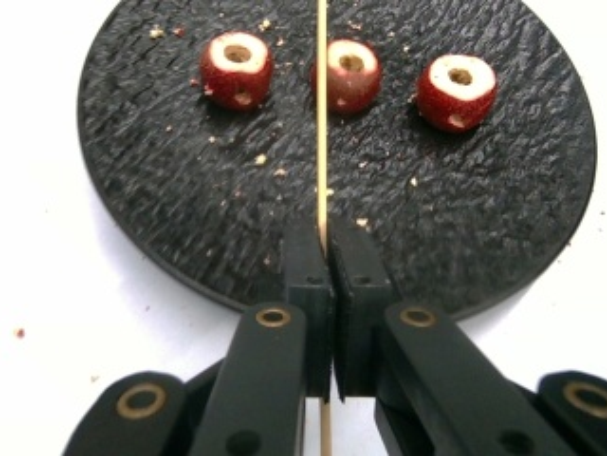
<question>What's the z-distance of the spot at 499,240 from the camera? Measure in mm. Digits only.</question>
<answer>151</answer>
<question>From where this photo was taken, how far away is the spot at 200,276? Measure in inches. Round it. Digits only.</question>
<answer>5</answer>
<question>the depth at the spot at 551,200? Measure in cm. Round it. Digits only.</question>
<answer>16</answer>
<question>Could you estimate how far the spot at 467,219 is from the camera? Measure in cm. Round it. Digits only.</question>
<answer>16</answer>
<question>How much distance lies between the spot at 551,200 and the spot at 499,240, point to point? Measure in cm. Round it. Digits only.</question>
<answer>3</answer>
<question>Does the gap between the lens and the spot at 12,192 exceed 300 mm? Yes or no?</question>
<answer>no</answer>
